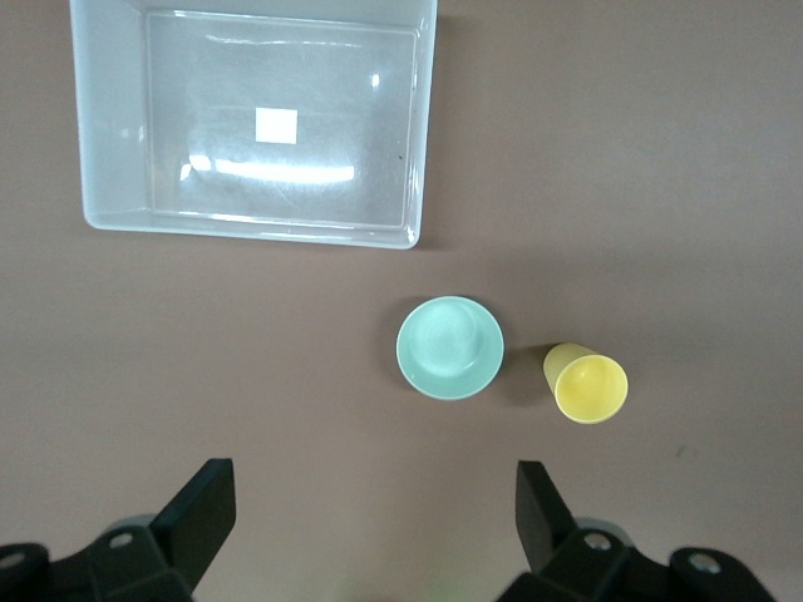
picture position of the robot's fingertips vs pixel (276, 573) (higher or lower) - Higher
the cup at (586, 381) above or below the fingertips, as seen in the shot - Above
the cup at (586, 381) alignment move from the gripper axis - Right 8 inches; down 2 inches
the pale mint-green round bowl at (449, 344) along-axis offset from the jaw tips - 17 inches
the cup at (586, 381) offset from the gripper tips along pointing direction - 15 inches
